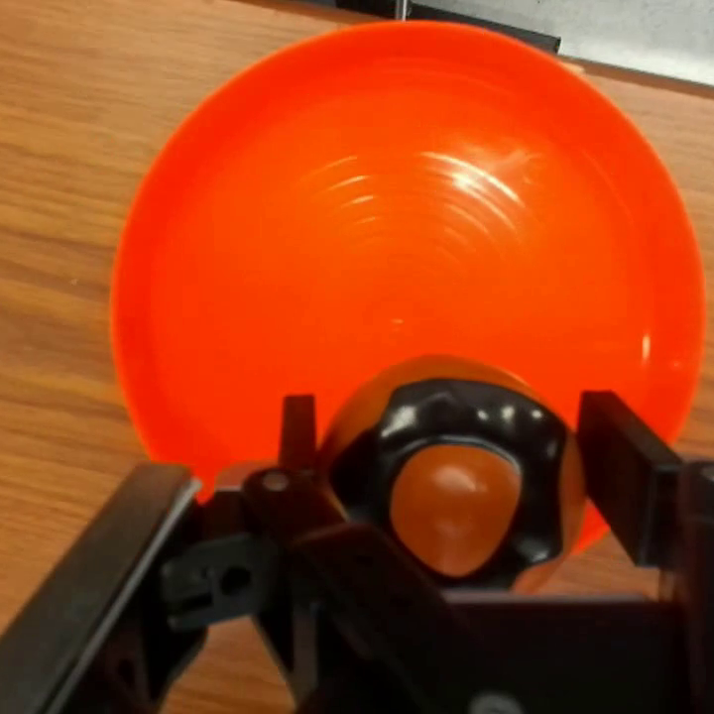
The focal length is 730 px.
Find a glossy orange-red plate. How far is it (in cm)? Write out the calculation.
Position in the image: (407, 204)
Opposite edges: (115, 267), (686, 216)
Span in the image = √((686 − 115)² + (267 − 216)²) = 573 px
Real span ≈ 18.1 cm
Distance from the camera = focal length × real span ÷ span in the image = 730 × 18.1 ÷ 573 = 23.1 cm
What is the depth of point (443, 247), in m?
0.243
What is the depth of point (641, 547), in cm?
13.6
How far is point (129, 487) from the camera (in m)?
0.119
